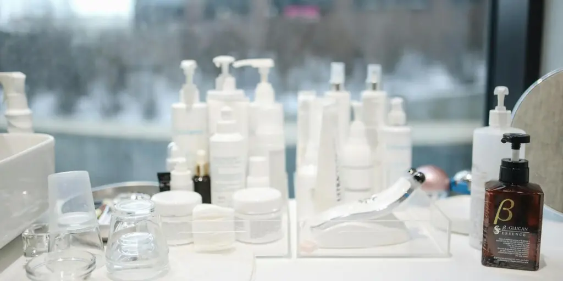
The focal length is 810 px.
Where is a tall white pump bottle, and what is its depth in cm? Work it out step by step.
Position in the image: (488, 161)
Edge pixels: (470, 244), (505, 87)
Apparent size = √((505 - 470)² + (244 - 87)²) = 161 px
True size ≈ 22.2 cm
Distance = focal length × true size / apparent size = 810 × 22.2 / 161 = 111.7 cm
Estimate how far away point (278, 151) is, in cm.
126.7
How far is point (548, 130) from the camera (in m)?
1.199
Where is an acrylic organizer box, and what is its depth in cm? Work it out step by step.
Position in the image: (380, 234)
Edge pixels: (298, 241), (450, 227)
Apparent size = √((450 - 298)² + (241 - 227)²) = 153 px
True size ≈ 21.5 cm
Distance = focal length × true size / apparent size = 810 × 21.5 / 153 = 113.8 cm
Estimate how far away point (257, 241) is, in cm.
114.4
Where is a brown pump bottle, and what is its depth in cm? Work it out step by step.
Position in the image: (512, 213)
Edge pixels: (511, 268), (515, 134)
Apparent size = √((515 - 511)² + (268 - 134)²) = 134 px
True size ≈ 17.3 cm
Distance = focal length × true size / apparent size = 810 × 17.3 / 134 = 104.6 cm
